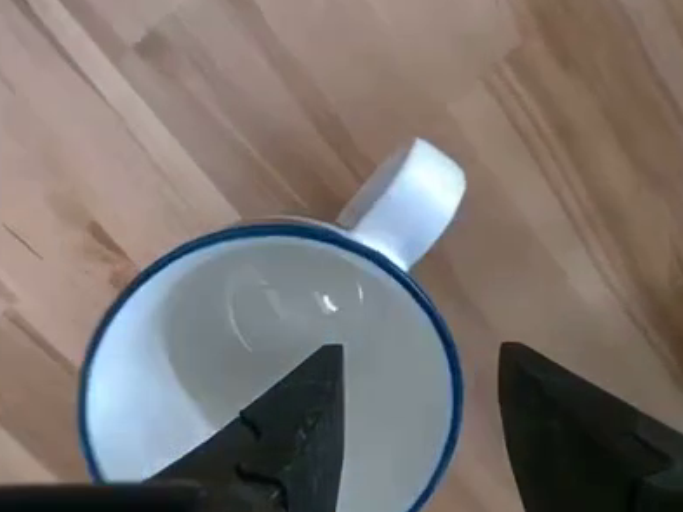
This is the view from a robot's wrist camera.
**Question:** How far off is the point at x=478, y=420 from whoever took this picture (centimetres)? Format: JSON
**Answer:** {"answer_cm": 24.1}

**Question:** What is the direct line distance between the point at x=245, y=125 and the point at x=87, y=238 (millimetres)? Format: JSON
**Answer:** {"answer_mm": 75}

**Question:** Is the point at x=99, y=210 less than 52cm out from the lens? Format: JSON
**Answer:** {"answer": true}

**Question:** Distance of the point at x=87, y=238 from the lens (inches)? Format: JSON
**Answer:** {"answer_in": 8.8}

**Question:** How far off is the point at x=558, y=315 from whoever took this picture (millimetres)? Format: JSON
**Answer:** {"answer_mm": 233}

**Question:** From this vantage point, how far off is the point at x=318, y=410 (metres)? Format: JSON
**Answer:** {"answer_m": 0.076}

